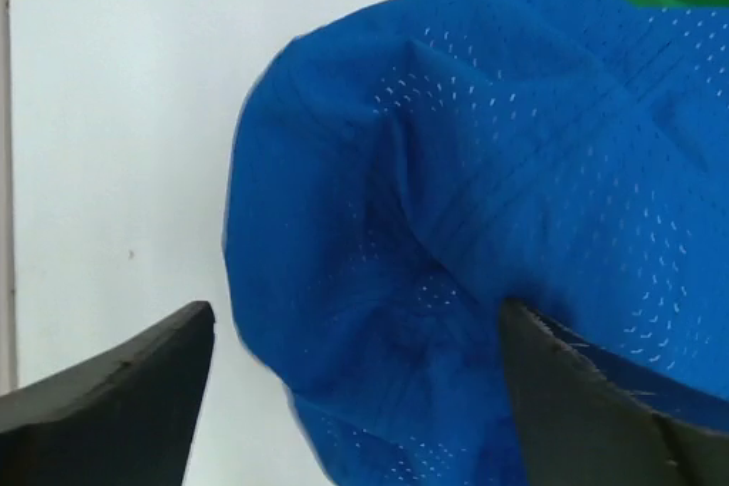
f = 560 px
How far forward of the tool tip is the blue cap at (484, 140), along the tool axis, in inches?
1.1

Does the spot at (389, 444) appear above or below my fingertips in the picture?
below

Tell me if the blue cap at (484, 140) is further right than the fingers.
yes

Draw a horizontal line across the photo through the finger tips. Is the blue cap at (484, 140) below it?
no

